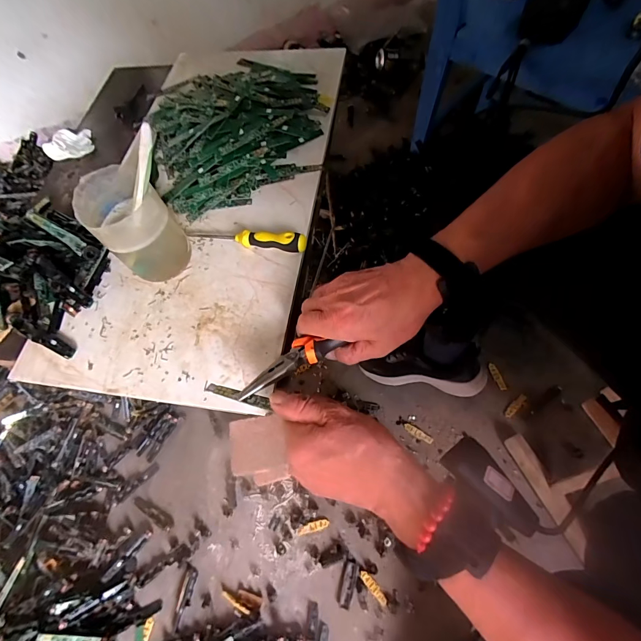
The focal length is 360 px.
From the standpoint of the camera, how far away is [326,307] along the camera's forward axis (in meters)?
0.328

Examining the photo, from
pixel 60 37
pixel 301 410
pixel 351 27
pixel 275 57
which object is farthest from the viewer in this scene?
pixel 351 27

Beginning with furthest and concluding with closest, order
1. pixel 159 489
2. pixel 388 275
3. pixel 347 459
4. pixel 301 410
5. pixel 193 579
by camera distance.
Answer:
pixel 159 489 > pixel 193 579 > pixel 388 275 > pixel 301 410 > pixel 347 459

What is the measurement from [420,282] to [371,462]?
0.489 ft

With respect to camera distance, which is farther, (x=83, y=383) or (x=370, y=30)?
(x=370, y=30)

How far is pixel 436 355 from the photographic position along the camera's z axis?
0.669 m

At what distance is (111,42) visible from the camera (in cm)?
96.1

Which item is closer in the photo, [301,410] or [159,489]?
[301,410]

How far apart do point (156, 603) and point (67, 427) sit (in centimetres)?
39.2

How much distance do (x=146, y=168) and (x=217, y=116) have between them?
0.203 meters

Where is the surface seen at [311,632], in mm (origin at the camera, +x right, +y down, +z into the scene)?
(-16, 522, 599)

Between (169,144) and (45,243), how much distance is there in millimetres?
207

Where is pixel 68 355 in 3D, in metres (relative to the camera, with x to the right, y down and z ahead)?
(-0.269, 0.037, 0.383)

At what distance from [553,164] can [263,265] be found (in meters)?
0.288

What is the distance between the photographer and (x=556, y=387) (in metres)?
0.717

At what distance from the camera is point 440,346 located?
2.168 feet

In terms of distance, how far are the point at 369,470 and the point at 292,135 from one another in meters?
0.417

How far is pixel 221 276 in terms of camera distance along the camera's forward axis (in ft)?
1.358

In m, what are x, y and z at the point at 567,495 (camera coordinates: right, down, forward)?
(0.421, 0.298, 0.610)

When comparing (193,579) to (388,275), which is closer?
(388,275)

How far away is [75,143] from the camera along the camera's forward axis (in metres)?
0.542

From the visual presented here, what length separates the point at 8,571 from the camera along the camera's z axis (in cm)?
63.3

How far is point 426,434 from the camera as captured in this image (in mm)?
718
